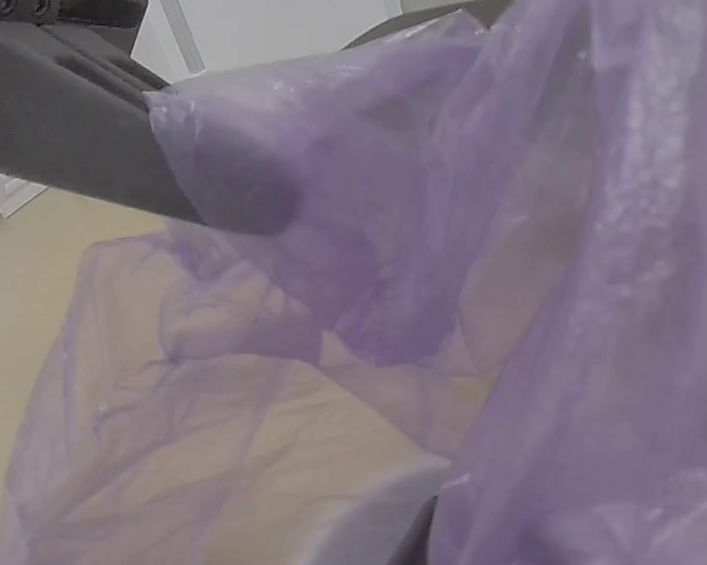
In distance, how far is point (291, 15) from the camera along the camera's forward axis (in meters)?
0.808

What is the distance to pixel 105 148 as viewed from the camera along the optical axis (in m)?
0.091

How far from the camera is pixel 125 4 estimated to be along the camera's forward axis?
131 mm

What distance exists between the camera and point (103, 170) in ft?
0.302

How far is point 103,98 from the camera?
88 mm

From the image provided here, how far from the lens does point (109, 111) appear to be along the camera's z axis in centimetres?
8.8

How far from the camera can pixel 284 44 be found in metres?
0.868

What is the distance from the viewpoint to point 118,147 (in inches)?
3.58
